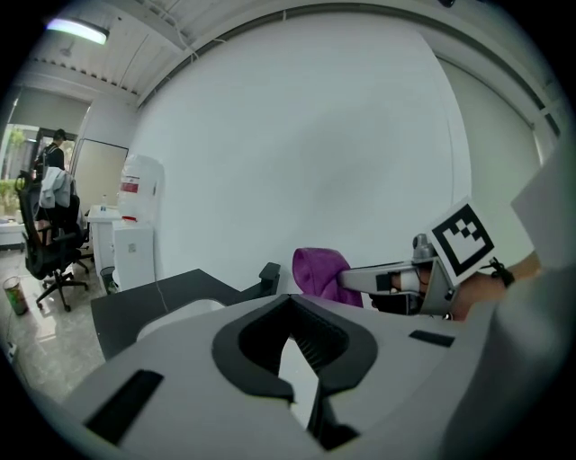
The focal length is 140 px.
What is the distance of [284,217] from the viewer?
44.4 cm

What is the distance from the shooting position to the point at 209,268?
583mm

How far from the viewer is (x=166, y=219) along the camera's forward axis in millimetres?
719

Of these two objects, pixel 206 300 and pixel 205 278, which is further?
pixel 205 278

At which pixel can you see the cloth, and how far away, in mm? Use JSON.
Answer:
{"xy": [321, 274], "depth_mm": 180}

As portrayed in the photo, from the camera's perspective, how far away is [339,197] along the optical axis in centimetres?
38.5

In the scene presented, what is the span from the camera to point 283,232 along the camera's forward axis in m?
0.448

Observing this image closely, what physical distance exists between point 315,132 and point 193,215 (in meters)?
0.664

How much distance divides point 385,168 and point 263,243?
46.7cm

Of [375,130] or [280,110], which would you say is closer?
[375,130]

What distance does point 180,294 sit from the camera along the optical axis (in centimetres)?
40.5

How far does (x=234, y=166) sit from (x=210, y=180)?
153mm

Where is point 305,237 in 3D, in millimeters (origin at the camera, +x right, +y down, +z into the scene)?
(54, 25, 425)

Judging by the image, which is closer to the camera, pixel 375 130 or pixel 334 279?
pixel 334 279

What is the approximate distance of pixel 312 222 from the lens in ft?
1.363

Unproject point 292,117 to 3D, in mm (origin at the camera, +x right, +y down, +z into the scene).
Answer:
(17, -414, 413)

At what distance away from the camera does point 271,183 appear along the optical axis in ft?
1.490

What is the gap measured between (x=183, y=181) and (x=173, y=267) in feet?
1.808
